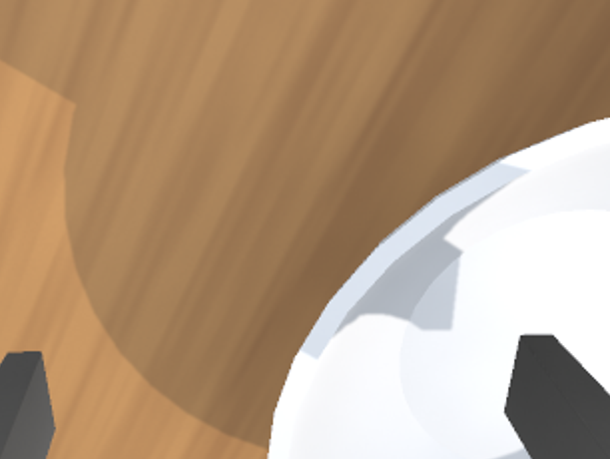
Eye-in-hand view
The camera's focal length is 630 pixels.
- depth reading for the spot at pixel column 272, row 26: 3.8 inches
- the spot at pixel column 184, row 108 distance from lens: 4.0 inches
- the spot at pixel column 503, row 64 camera range: 4.1 inches
